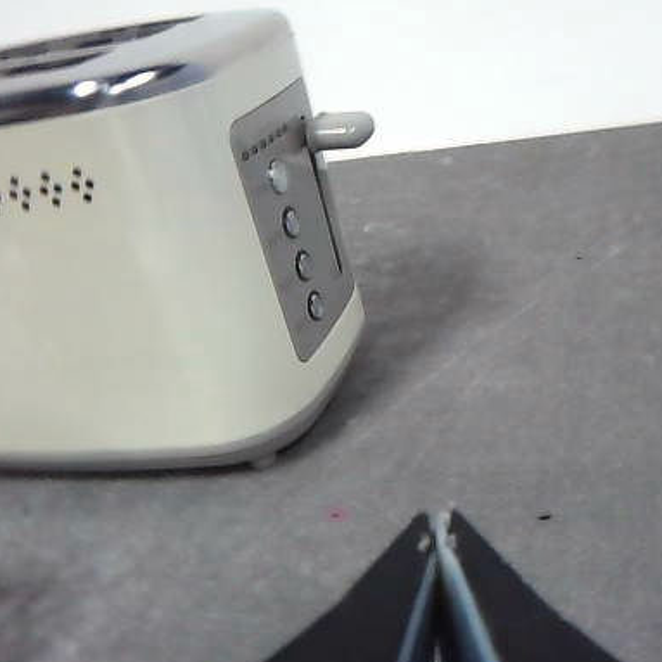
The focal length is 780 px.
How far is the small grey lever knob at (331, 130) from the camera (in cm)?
35.6
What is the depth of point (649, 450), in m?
0.33
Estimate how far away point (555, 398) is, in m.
0.38
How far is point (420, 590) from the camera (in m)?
0.10
